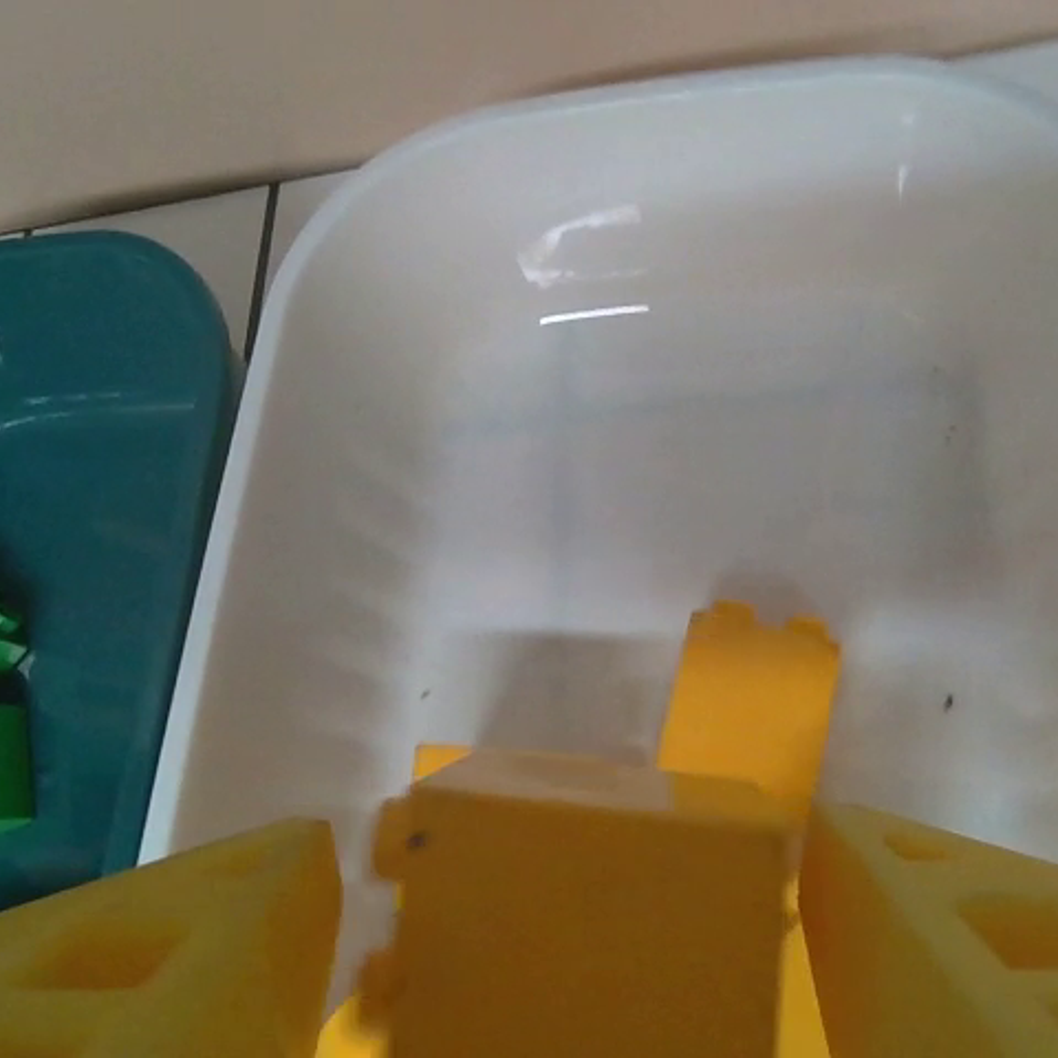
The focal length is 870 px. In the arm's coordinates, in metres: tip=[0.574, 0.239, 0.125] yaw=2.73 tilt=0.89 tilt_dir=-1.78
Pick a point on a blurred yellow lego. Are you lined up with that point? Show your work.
Blurred yellow lego: pixel (591, 904)
Going straight down, the gripper lands at: (565, 859)
Offset right in the picture ≈ 0.006 m
Offset up in the picture ≈ -0.005 m
Picture right, in the arm's axes = (cos(yaw), sin(yaw)) = (cos(2.73), sin(2.73)) = (-0.916, 0.400)
Picture up, in the arm's axes = (-sin(yaw), cos(yaw)) = (-0.400, -0.916)
Move = offset right × picture right + offset up × picture up = 0.006 × (-0.916, 0.400) + (-0.005) × (-0.400, -0.916) = (-0.003, 0.007) m
New position = tip + move = (0.574, 0.239) + (-0.003, 0.007) = (0.571, 0.246) m
Length of the move = √((-0.003)² + 0.007²) = 0.008 m
Lined up (within 0.02 m)? 0.008 < 0.02, so yes
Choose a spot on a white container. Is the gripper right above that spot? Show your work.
White container: pixel (724, 287)
Going straight down, the gripper lands at: (565, 859)
Offset right in the picture ≈ 0.022 m
Offset up in the picture ≈ 0.139 m
Picture right, in the arm's axes = (cos(yaw), sin(yaw)) = (cos(2.73), sin(2.73)) = (-0.916, 0.400)
Picture up, in the arm's axes = (-sin(yaw), cos(yaw)) = (-0.400, -0.916)
Move = offset right × picture right + offset up × picture up = 0.022 × (-0.916, 0.400) + 0.139 × (-0.400, -0.916) = (-0.076, -0.119) m
New position = tip + move = (0.574, 0.239) + (-0.076, -0.119) = (0.498, 0.120) m
Length of the move = √((-0.076)² + (-0.119)²) = 0.141 m
Lined up (within 0.02 m)? 0.141 ≥ 0.02, so no
